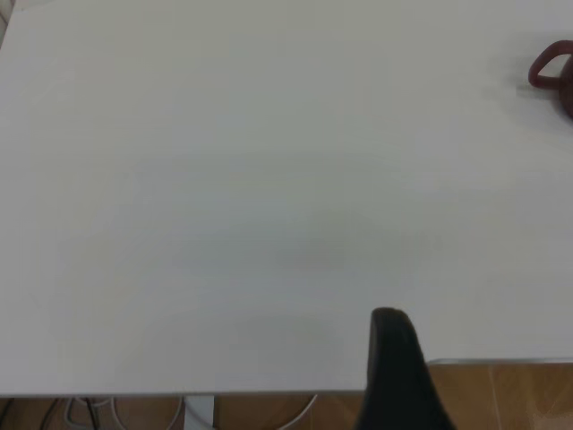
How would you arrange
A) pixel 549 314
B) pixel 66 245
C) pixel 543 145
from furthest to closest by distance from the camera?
pixel 543 145 → pixel 66 245 → pixel 549 314

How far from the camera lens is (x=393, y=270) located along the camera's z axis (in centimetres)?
50.4

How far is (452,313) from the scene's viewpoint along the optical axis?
485 mm

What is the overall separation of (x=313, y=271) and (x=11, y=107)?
0.37m

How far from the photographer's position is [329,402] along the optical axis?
1275 mm

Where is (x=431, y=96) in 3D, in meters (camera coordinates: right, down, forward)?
(0.149, -0.134, 0.591)

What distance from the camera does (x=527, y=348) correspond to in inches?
18.52

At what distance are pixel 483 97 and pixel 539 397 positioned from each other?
0.98 meters

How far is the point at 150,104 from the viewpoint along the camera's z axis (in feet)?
1.95

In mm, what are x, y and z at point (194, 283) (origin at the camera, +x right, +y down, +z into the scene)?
(-90, 57, 502)

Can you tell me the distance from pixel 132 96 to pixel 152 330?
0.26 m

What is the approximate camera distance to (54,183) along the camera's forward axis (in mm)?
551

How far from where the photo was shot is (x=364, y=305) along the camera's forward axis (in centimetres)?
49.0

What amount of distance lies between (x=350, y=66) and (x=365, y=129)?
8.5 centimetres

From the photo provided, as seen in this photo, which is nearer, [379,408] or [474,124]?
[379,408]

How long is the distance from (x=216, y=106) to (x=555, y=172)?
352 mm

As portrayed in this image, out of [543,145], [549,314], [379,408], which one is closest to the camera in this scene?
[379,408]

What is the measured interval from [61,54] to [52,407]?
3.245ft

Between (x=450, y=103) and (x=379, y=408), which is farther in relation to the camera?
(x=450, y=103)

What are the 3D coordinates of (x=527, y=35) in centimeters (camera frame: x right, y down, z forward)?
(26.5, -21.1, 62.6)

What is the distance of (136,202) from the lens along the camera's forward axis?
0.54 meters

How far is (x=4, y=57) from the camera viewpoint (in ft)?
2.05
